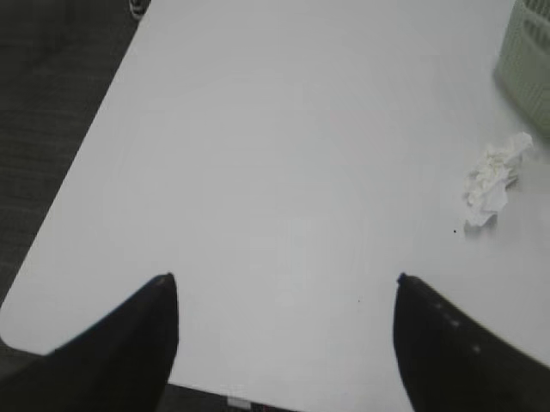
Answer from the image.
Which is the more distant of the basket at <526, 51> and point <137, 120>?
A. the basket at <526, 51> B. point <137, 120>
B
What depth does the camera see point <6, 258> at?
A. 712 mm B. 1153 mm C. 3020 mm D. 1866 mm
B
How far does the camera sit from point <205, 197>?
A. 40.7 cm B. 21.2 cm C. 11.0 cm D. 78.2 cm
A
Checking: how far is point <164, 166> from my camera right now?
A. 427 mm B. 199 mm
A
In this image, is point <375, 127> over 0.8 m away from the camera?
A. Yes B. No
B
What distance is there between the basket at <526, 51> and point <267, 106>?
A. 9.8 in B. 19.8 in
A
